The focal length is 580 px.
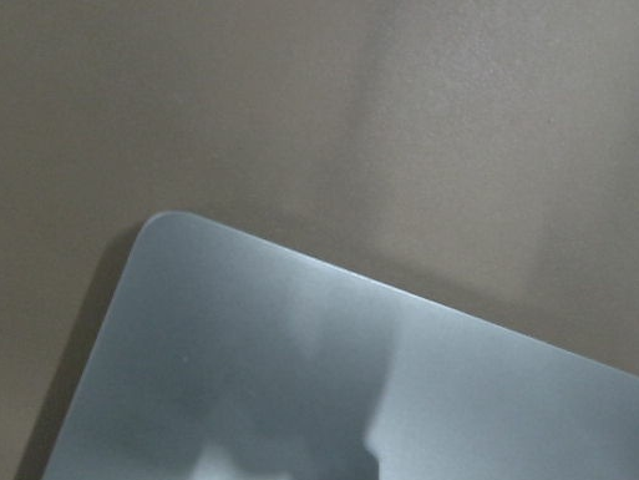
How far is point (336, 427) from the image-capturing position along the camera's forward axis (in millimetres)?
167

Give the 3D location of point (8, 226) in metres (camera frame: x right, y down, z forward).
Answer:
(-0.080, -0.004, 0.151)

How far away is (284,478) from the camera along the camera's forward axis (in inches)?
6.45

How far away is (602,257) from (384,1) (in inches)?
4.45

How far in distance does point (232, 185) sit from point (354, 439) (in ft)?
0.266

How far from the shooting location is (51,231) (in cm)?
15.4

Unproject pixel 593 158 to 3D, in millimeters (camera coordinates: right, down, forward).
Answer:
(94, -28, 195)

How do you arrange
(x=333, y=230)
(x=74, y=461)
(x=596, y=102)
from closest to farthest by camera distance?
1. (x=74, y=461)
2. (x=333, y=230)
3. (x=596, y=102)

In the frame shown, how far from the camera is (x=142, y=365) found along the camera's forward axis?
154 mm

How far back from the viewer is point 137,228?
0.521 ft

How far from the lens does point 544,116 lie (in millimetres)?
190

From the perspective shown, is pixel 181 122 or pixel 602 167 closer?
pixel 181 122

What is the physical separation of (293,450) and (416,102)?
0.109m

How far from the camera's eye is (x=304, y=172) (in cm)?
17.0

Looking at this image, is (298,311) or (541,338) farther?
(541,338)

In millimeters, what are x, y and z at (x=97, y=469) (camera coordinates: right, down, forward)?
(-57, 59, 152)

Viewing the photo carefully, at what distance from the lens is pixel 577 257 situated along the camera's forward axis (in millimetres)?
195

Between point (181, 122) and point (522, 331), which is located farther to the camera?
point (522, 331)

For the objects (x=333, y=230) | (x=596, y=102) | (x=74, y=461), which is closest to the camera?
(x=74, y=461)

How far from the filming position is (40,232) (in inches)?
6.02

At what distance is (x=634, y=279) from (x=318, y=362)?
11.9 centimetres

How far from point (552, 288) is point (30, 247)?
0.159 m

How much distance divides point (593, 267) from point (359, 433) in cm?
9.9
